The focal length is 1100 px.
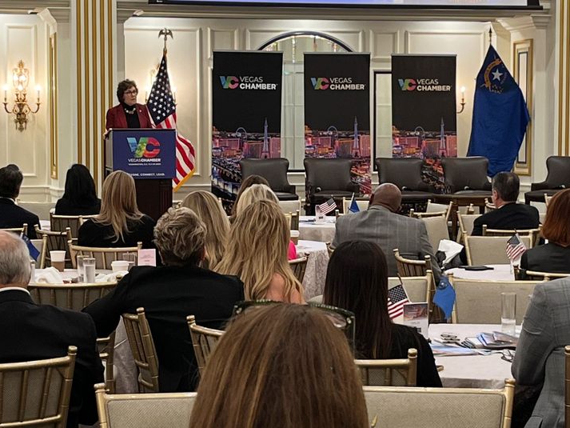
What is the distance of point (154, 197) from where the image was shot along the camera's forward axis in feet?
32.9

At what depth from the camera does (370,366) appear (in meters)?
3.20

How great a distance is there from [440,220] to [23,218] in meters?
3.37

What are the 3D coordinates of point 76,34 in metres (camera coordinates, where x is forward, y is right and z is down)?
(13.65, -2.59, -2.22)

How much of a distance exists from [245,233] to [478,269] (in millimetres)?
2294

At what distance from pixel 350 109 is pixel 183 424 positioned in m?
12.2

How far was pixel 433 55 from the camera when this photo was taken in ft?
49.0

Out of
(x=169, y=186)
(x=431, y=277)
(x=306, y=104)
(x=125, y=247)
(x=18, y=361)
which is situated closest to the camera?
(x=18, y=361)

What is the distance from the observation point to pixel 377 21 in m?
15.7

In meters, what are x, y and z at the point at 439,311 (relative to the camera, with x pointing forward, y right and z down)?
(5.66, 0.79, 0.50)

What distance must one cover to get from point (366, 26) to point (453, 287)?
10958 mm

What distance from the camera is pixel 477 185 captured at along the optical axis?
14778 mm

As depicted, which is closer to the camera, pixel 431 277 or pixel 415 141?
pixel 431 277

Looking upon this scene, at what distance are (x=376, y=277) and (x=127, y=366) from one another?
2.01 metres

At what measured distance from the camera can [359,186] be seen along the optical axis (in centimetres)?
1472

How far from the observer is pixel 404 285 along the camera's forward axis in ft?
16.9

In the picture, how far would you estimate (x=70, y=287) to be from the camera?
4954 mm

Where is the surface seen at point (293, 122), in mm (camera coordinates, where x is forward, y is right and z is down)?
(15684, 125, -1294)

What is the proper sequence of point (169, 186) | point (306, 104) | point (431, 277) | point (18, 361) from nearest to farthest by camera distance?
point (18, 361) → point (431, 277) → point (169, 186) → point (306, 104)

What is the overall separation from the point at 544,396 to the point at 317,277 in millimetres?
4552

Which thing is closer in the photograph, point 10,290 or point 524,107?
point 10,290

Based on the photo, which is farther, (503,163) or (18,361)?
(503,163)

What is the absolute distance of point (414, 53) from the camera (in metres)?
15.8
